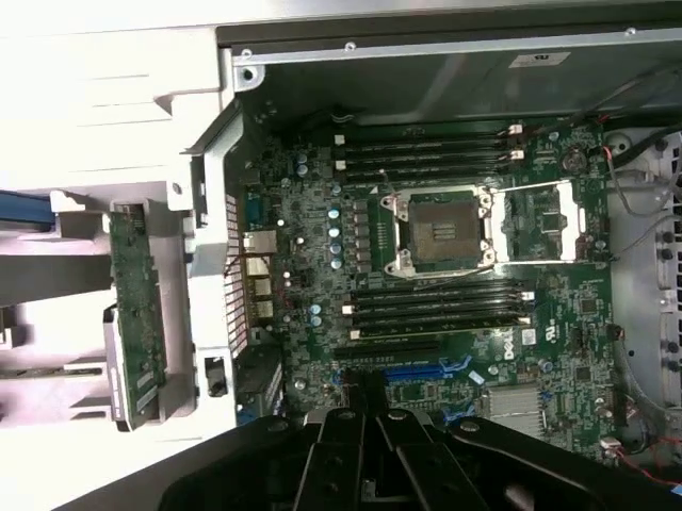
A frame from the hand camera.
### Please compute the straight-line distance between the motherboard seen at column 309, row 319 and the gpu seen at column 134, row 308.
around 13.4 centimeters

### Where along the depth axis is the gpu seen at column 134, row 308, counting from the camera?
around 30.6 centimeters

### How far off is the motherboard seen at column 309, row 319 from whoever took this picture?
around 35.3 centimeters

### Depth of the surface at column 640, row 22 from the viewer?
around 20.2 centimeters

